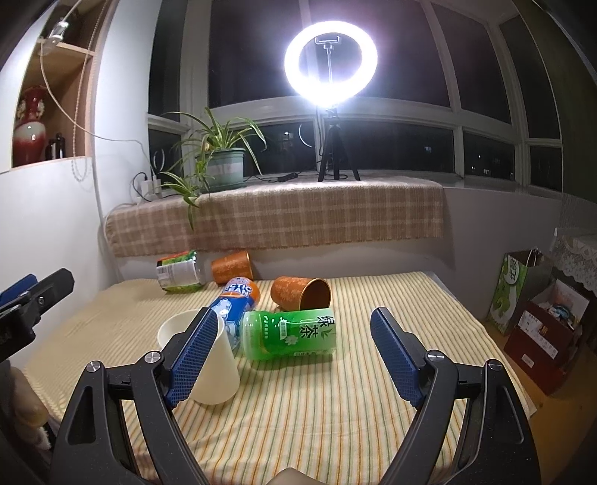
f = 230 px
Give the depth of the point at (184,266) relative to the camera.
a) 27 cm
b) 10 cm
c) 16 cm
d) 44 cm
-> d
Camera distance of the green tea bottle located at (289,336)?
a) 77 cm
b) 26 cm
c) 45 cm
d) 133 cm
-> b
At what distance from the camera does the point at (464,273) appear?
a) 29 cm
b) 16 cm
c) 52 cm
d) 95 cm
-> c
